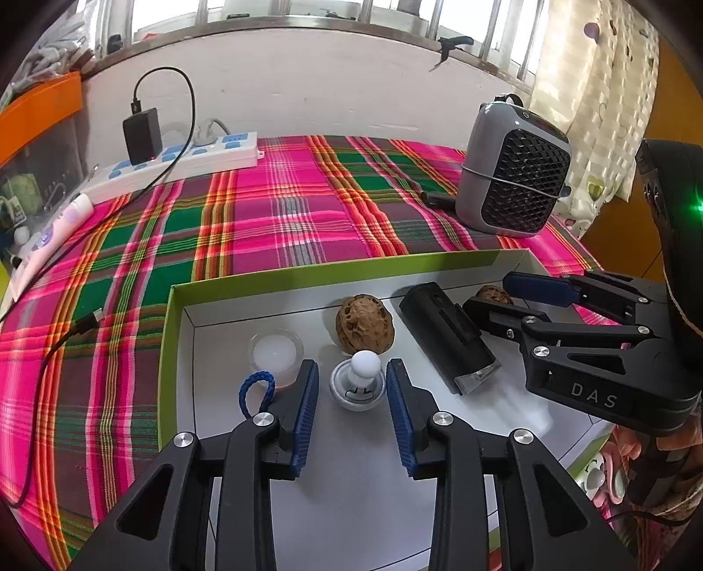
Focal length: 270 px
The camera sees the spot at pixel column 408, row 176 at a depth of 30.6 cm.
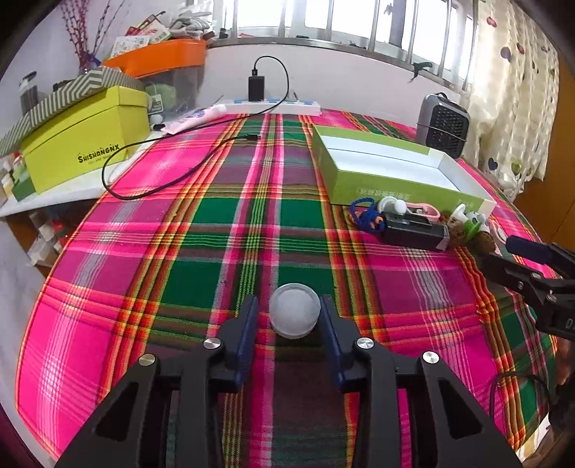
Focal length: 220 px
The camera sees the spot at pixel column 375, row 135 at a depth of 28.2 cm.
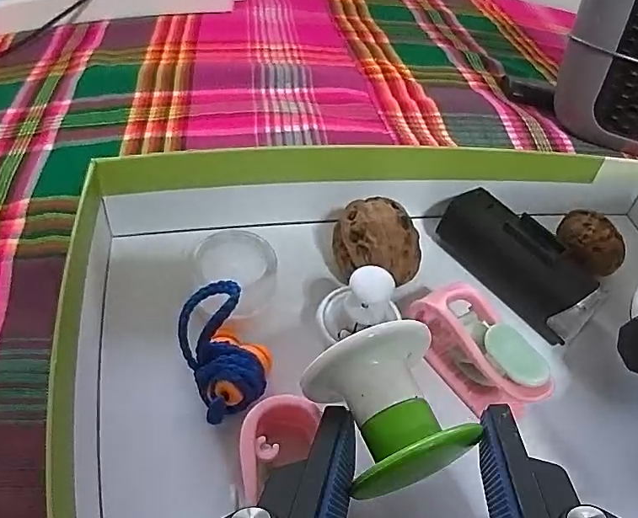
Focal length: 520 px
The camera sees the spot at pixel column 276, row 348 at a depth of 15.8 cm.
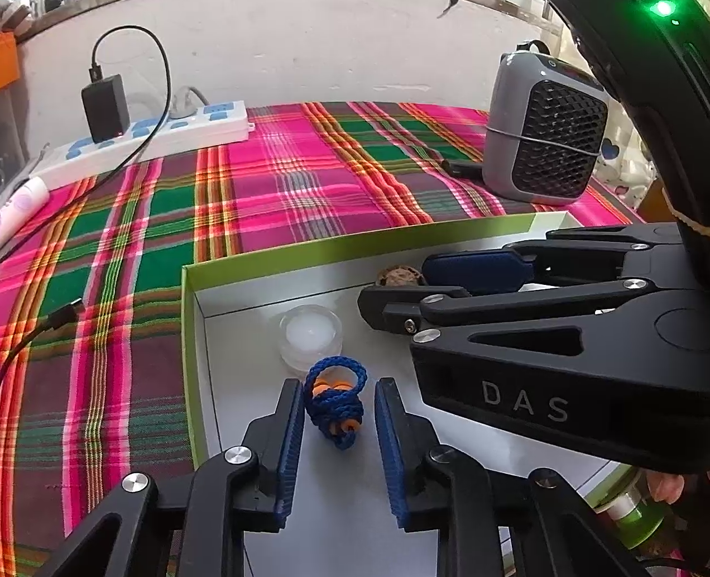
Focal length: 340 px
The camera sees the spot at pixel column 490, row 336 at a depth of 7.0 cm.
